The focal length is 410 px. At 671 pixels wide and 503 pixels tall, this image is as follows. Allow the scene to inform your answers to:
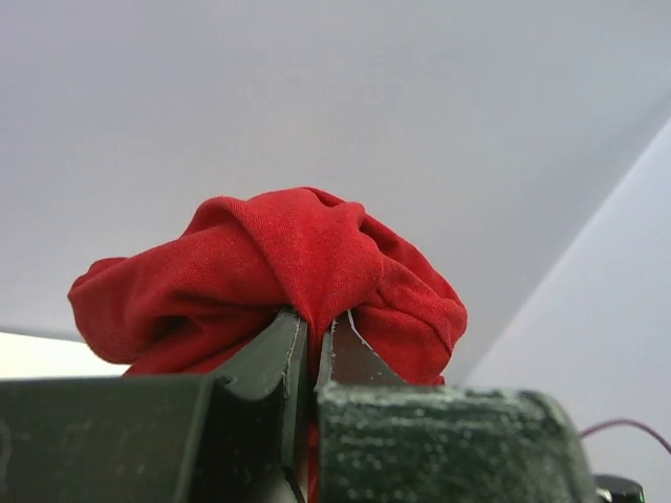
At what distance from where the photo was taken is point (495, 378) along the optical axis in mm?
1107

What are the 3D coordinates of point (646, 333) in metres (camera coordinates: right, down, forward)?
(0.624, 0.155, 0.812)

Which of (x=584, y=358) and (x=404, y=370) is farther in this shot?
(x=584, y=358)

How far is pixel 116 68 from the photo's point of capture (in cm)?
56.3

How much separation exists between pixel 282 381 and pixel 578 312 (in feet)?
3.45

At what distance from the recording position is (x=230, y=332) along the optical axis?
13.1cm

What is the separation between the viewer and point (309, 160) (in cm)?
71.3

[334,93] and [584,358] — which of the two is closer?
[334,93]

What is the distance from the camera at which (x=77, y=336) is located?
79.5 cm

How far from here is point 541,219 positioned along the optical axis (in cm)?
92.2

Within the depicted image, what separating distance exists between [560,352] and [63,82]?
1094 millimetres

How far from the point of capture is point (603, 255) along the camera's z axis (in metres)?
0.92

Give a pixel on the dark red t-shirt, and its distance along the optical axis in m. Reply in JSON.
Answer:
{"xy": [283, 262], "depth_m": 0.121}

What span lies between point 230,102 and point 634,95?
30.49 inches

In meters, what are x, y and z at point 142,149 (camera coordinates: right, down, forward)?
(-0.295, -0.165, 0.633)

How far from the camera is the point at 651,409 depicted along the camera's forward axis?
0.77 meters

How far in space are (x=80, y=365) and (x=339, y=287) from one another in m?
0.82

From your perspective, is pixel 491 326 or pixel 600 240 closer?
pixel 600 240
